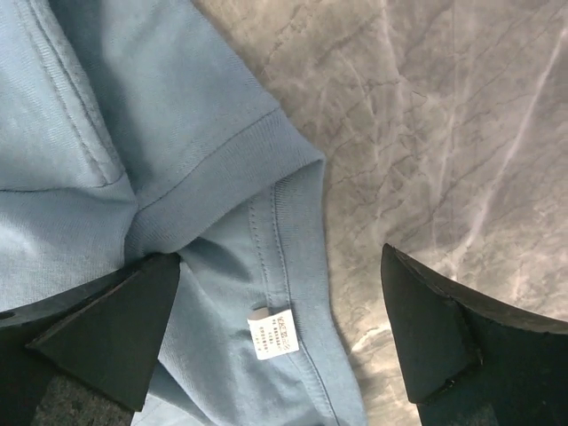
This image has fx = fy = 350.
With respect to the fingers, the cloth near (145, 144) is located on the left.
